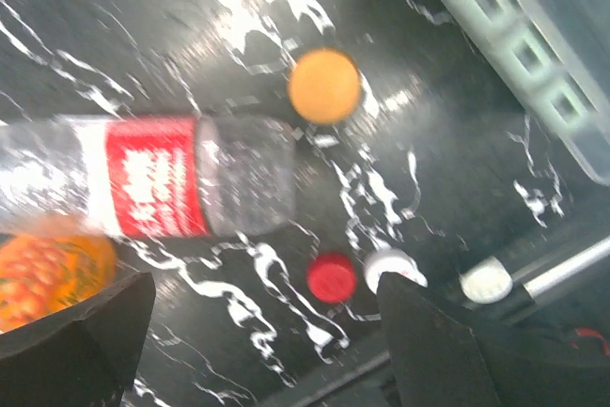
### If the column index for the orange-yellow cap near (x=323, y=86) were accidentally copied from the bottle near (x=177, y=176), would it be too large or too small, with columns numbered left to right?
Too small.

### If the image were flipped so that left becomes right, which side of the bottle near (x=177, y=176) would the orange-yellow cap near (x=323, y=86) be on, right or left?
Left.

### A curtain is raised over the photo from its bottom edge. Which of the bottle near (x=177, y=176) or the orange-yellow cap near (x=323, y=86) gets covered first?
The bottle.

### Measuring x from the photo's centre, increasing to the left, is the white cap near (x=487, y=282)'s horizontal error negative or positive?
Negative.

